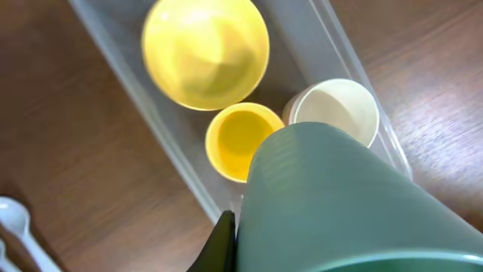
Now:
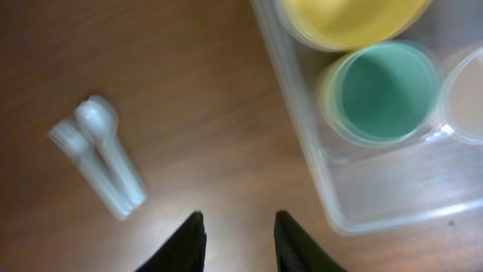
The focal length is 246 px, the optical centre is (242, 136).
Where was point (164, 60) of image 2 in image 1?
[68, 149]
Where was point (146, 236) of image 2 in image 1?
out of view
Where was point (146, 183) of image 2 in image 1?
out of view
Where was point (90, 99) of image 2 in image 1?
out of view
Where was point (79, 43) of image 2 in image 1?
out of view
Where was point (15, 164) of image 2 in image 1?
out of view
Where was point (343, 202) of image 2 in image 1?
hidden
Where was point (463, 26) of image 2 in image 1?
[319, 72]
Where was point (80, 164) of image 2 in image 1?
out of view
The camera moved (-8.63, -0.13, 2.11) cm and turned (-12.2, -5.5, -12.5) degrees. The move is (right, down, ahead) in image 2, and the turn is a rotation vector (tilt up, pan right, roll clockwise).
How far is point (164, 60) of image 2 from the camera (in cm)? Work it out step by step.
Match in image 1: (68, 149)
Lens distortion: small
Corrected for the turn = (68, 149) rotated by (12.2, 5.5, 12.5) degrees = (104, 63)
Disparity in x = 104 - 164 = -60 px
Pixels from centre = 104 - 242 = -138 px
Depth = (focal length * move right - pixels from centre * move ahead) / disparity = (246 * (-8.63) - (-138) * 2.11) / (-60) = (-2122.98 - (-291.18)) / (-60) = -1831.8 / (-60) = 30.5 cm
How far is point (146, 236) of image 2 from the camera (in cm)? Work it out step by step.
Match in image 1: out of view, so can't triangulate
Estimated depth: about 39.1 cm
